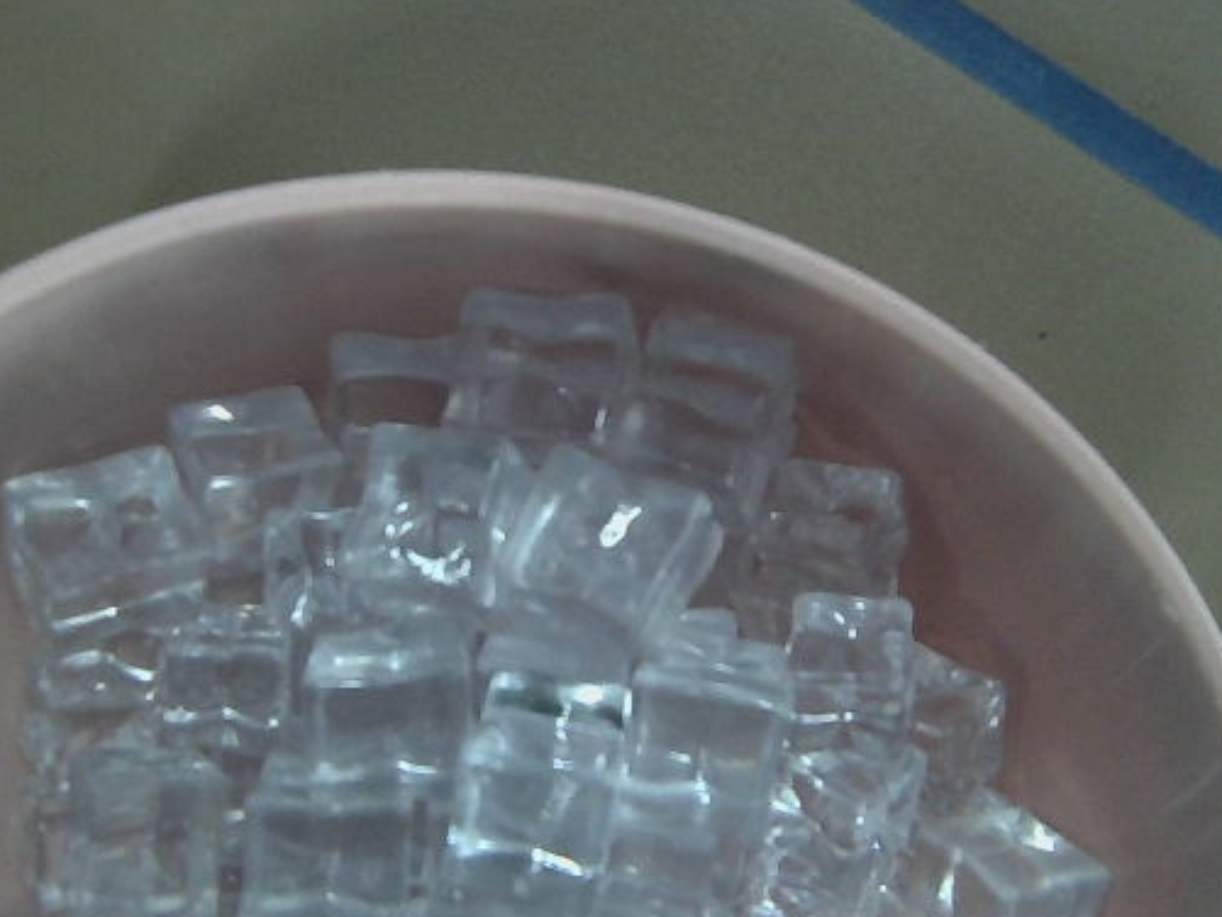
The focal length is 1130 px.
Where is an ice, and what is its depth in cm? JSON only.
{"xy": [108, 540], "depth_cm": 17.0}
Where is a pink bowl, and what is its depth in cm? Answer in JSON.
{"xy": [1040, 576], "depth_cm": 15.0}
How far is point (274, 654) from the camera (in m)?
0.172
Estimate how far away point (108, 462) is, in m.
0.169
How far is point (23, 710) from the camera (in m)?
0.185
